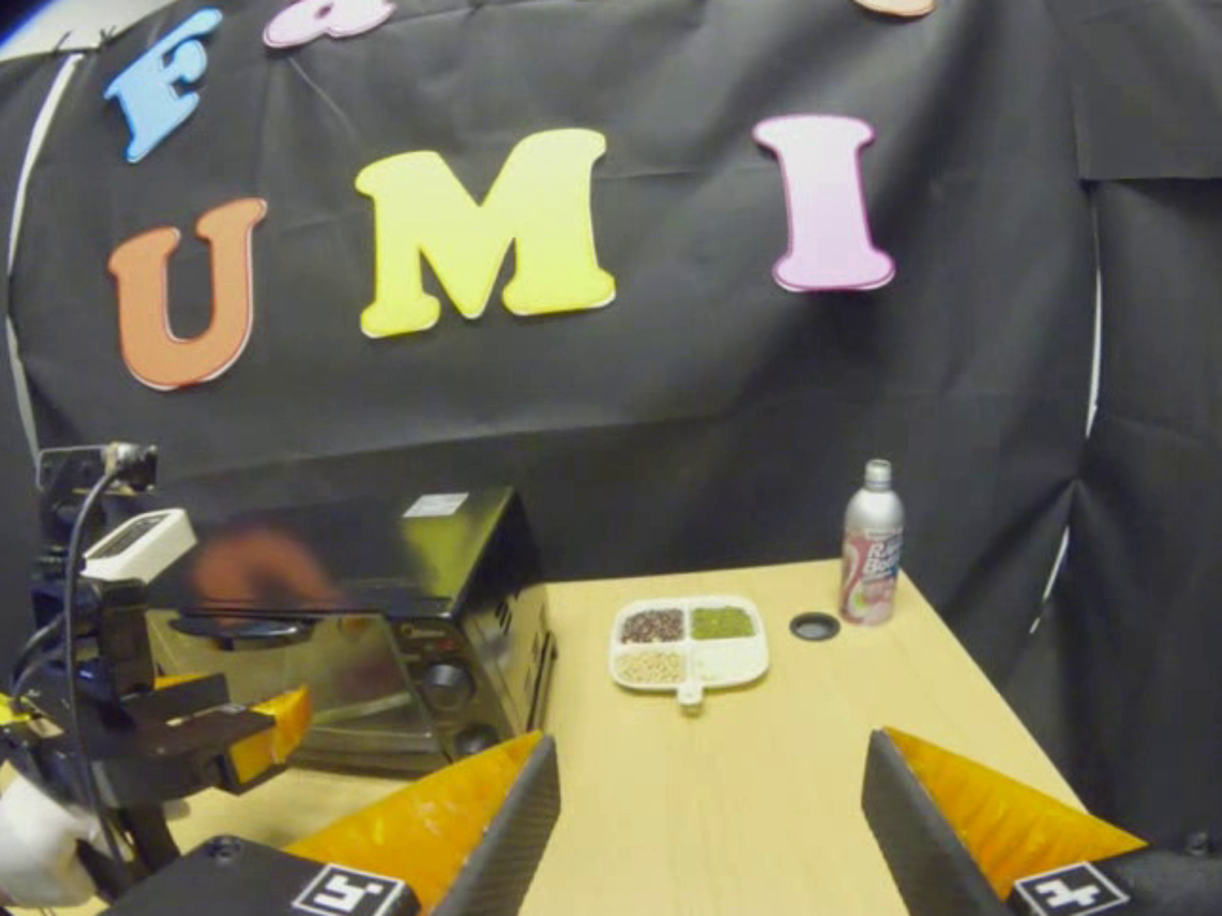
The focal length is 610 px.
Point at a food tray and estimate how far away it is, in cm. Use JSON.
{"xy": [683, 645], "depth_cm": 59.5}
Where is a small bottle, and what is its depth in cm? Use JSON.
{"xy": [877, 517], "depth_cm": 58.3}
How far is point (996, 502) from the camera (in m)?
0.847
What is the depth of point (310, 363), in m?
0.677
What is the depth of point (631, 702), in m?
0.530
